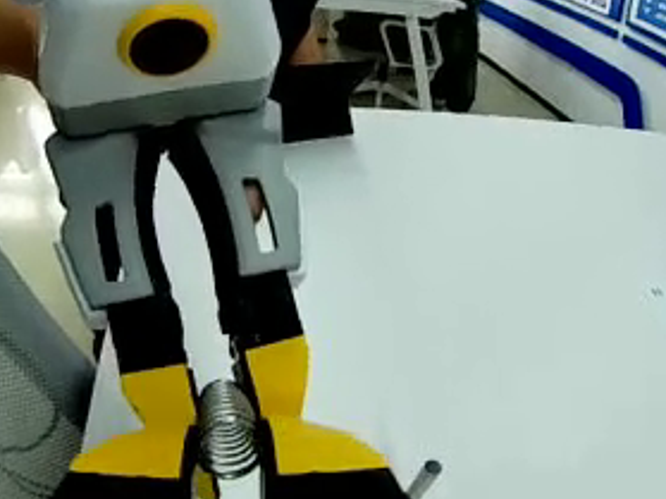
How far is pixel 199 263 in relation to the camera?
475mm

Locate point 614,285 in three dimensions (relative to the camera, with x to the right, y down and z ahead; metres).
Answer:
(0.335, 0.051, 0.528)

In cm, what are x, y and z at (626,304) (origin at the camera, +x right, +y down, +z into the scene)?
(33.8, 7.1, 50.4)

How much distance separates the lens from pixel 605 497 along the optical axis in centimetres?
31.6

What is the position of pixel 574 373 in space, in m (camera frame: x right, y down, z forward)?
(0.225, 0.117, 0.419)

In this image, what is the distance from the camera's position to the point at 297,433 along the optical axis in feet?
0.347

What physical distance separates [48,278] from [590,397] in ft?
5.237

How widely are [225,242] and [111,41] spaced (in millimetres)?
78

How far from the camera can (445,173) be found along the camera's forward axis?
27.16 inches

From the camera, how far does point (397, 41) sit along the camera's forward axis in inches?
93.05

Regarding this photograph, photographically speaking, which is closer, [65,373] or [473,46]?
[65,373]

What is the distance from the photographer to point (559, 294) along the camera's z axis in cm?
50.6

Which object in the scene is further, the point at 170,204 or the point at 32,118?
the point at 32,118

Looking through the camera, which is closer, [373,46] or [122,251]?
[122,251]

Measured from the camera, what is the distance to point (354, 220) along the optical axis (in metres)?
0.569

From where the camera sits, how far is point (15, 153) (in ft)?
6.716

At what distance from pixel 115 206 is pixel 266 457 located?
0.327ft

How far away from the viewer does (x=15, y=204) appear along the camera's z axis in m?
1.748

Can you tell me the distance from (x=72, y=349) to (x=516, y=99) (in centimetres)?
363.5

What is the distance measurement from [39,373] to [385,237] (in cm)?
37.0

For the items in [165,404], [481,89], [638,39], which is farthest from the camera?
[481,89]

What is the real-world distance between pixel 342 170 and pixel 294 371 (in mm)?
518

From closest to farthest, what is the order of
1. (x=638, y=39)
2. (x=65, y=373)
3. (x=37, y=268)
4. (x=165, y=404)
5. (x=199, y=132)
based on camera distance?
(x=165, y=404), (x=199, y=132), (x=65, y=373), (x=37, y=268), (x=638, y=39)
